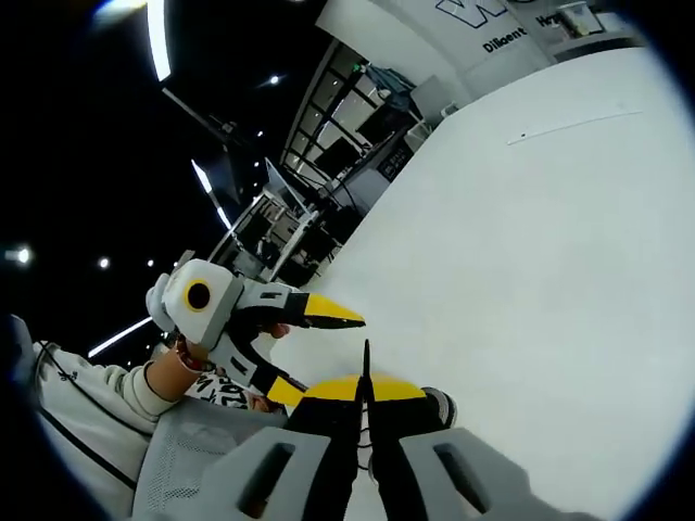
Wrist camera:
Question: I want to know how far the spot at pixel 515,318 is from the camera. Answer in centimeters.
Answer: 14.8 cm

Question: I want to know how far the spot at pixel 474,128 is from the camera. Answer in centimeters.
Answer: 49.1 cm

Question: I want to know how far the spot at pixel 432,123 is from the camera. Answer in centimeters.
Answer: 193.9 cm

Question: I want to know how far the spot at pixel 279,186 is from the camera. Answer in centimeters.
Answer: 80.0 cm

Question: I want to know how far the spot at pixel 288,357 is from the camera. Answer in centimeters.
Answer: 43.8 cm

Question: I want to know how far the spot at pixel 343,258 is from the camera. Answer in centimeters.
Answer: 58.3 cm

